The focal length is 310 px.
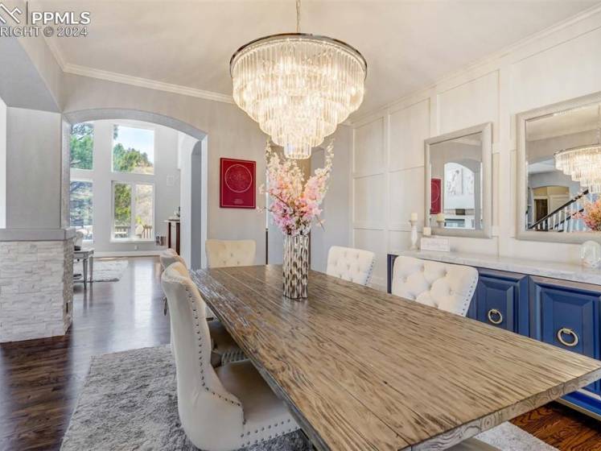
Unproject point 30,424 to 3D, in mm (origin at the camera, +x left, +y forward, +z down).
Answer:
(1610, 1788, 1184)

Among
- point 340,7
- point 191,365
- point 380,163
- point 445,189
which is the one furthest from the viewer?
point 380,163

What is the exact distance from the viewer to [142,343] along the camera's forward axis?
2973 millimetres

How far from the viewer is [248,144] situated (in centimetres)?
412

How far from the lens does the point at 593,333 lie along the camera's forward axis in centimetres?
192

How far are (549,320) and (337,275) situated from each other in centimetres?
146

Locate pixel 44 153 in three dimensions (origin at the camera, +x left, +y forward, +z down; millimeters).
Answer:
(2613, 3070, -735)

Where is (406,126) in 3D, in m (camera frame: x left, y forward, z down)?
(-1.34, 3.94, -1.25)

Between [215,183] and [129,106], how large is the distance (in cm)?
126

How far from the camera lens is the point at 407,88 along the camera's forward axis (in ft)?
12.2

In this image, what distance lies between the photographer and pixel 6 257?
294cm

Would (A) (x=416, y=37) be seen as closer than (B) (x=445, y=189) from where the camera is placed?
Yes

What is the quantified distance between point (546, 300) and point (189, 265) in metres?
5.25

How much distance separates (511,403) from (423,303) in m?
1.04

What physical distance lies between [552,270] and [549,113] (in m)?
1.34

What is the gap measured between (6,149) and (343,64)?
3292 millimetres

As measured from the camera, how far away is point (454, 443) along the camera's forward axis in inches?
25.7

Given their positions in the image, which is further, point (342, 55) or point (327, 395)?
point (342, 55)

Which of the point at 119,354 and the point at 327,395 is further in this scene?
the point at 119,354

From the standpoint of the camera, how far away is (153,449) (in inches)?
62.2

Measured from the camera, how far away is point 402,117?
13.1ft

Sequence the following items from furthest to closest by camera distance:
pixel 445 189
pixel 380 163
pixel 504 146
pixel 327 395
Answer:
1. pixel 380 163
2. pixel 445 189
3. pixel 504 146
4. pixel 327 395

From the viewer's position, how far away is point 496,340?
1151mm
